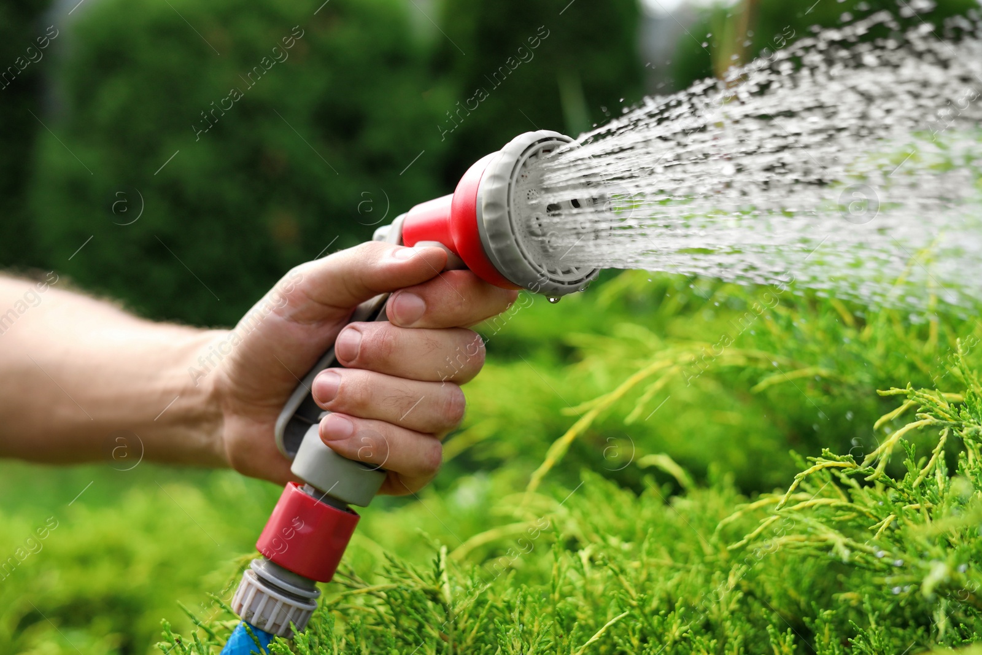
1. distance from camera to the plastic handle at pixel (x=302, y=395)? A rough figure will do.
38 cm.
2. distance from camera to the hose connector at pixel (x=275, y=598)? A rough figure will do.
34 cm.
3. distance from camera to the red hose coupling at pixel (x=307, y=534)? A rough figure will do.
34 cm.
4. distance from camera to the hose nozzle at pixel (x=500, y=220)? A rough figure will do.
31 cm.
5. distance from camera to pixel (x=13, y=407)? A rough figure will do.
49 cm.
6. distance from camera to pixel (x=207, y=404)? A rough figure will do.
44 cm.
